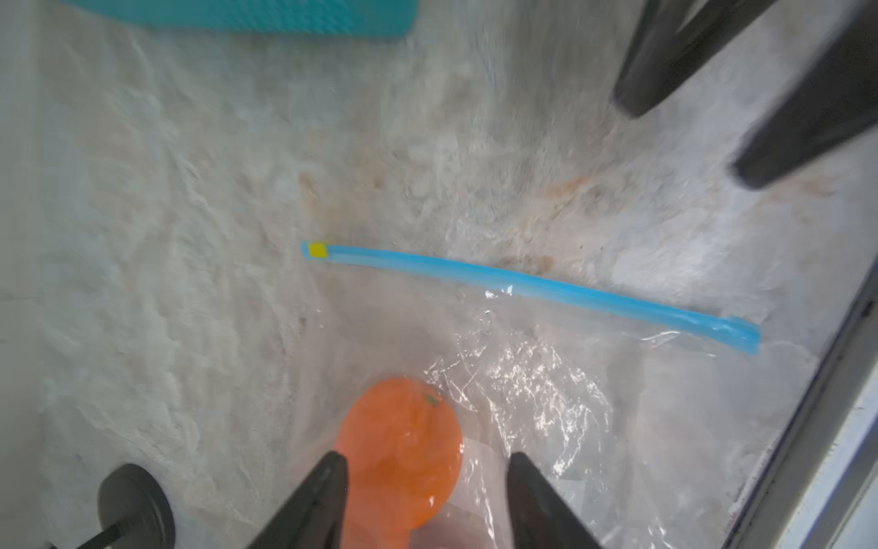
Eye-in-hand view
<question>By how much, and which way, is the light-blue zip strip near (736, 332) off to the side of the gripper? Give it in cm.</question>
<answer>right 16.3</answer>
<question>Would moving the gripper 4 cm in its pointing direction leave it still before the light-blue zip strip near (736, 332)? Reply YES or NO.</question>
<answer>YES</answer>
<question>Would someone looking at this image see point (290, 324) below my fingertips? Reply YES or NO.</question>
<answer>NO</answer>
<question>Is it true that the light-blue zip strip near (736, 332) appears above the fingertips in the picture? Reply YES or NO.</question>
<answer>YES</answer>
